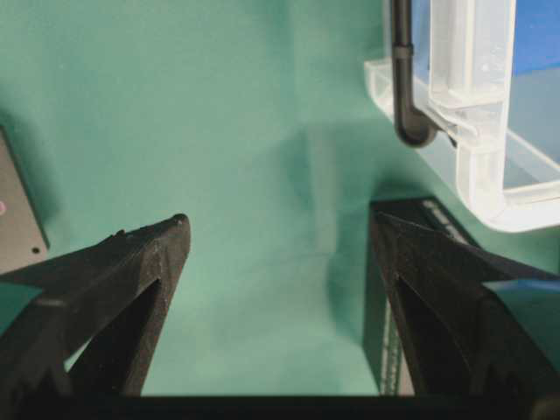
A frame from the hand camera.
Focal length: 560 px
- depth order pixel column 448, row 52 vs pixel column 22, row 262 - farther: Pixel column 22, row 262
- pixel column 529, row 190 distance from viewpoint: 23 cm
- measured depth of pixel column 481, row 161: 22 cm
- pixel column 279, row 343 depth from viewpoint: 46 cm
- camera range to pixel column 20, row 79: 33 cm
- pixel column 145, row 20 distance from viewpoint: 33 cm
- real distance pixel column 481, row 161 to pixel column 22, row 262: 30 cm
